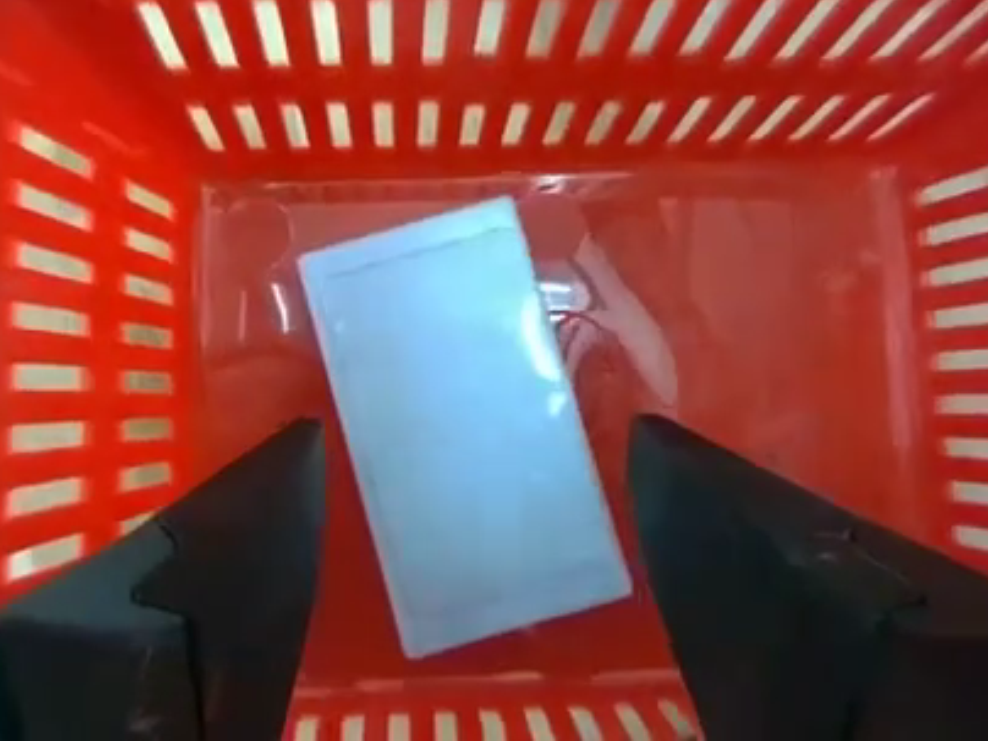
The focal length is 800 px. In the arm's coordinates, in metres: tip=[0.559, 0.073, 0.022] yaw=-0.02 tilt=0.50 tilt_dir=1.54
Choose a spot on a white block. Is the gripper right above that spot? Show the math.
White block: pixel (465, 436)
Spot straight below the gripper: (483, 446)
Offset right in the image: about -0.003 m
Offset up in the image: about 0.001 m
Image right, in the arm's axes = (cos(yaw), sin(yaw)) = (cos(-0.02), sin(-0.02)) = (1.000, -0.020)
Image up, in the arm's axes = (-sin(yaw), cos(yaw)) = (0.020, 1.000)
Move = offset right * image right + offset up * image up = -0.003 * (1.000, -0.020) + 0.001 * (0.020, 1.000) = (-0.003, 0.001) m
Goal = tip + move = (0.559, 0.073) + (-0.003, 0.001) = (0.556, 0.074) m
Distance to move = sqrt((-0.003)^2 + 0.001^2) = 0.003 m
Lined up (within 0.02 m)? 0.003 < 0.02, so yes
